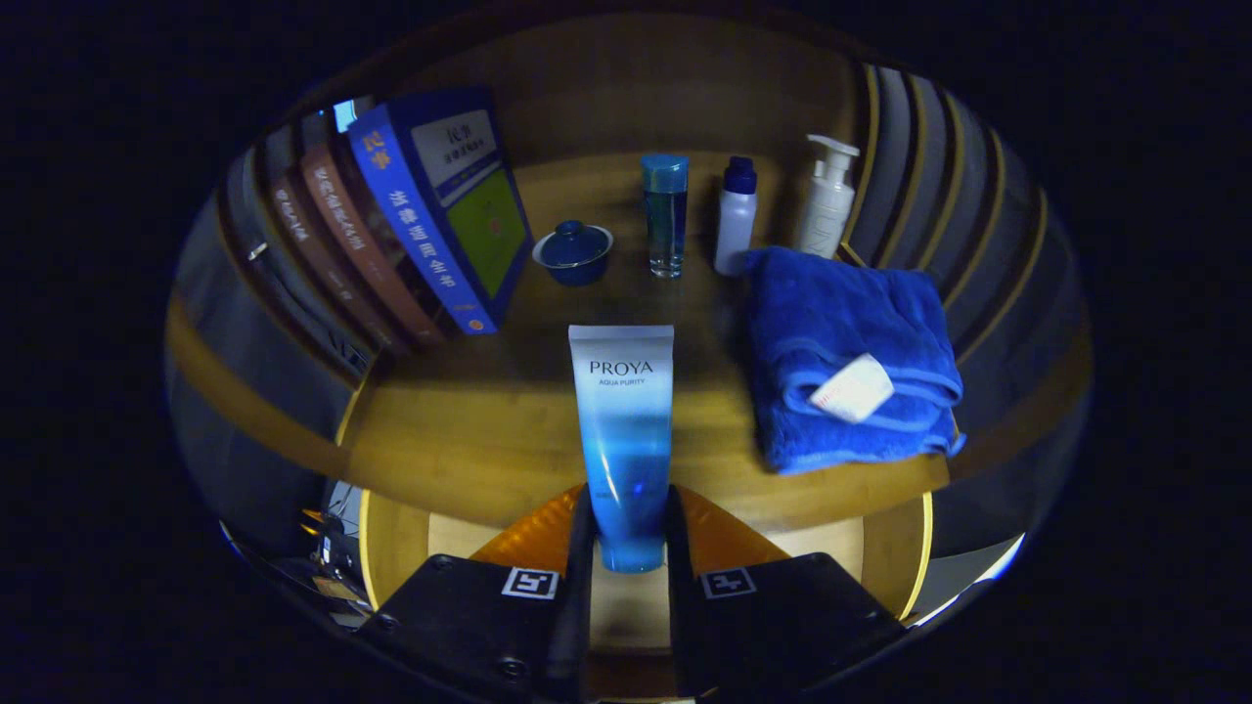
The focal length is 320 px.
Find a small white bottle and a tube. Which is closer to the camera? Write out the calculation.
Small white bottle: pixel (737, 218), depth ≈ 23.7 cm
Tube: pixel (628, 421), depth ≈ 10.5 cm
Comparison: 10.5 < 23.7
Closer: tube
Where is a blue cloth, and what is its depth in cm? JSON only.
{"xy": [836, 311], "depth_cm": 17.2}
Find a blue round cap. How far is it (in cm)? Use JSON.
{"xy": [662, 164], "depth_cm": 19.4}
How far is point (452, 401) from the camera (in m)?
0.24
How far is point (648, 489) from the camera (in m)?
0.11
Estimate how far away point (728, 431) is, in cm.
21.5
